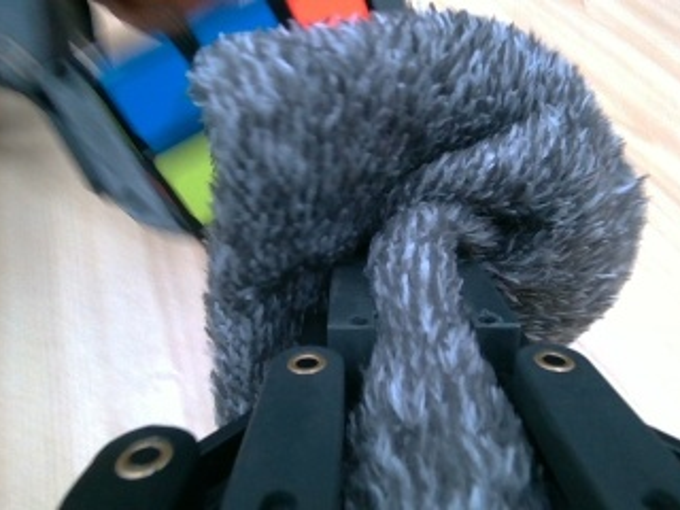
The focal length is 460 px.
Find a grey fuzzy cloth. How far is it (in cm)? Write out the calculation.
Position in the image: (413, 181)
Edges: (209, 276), (635, 248)
Span in pixels = √((635 - 209)² + (276 - 248)²) = 427 px
True span ≈ 9.0 cm
Distance = focal length × true span / span in pixels = 460 × 9.0 / 427 = 9.7 cm
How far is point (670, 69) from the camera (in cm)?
29.6
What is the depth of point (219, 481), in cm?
6.6
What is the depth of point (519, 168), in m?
0.087
